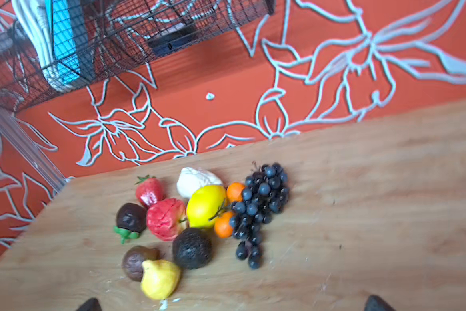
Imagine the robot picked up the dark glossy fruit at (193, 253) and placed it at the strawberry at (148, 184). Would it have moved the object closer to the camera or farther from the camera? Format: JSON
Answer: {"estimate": "farther"}
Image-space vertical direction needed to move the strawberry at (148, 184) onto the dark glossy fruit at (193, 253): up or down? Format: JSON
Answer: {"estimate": "down"}
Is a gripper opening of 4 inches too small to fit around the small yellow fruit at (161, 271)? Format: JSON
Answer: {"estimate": false}
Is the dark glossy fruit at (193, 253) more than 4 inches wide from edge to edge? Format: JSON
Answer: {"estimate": false}
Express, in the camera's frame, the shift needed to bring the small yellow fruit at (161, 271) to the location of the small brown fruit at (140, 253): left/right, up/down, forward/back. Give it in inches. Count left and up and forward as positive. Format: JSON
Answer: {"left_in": 1.8, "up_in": 0.4, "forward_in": 1.7}
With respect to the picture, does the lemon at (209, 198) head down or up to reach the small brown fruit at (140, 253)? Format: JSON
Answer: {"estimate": "down"}
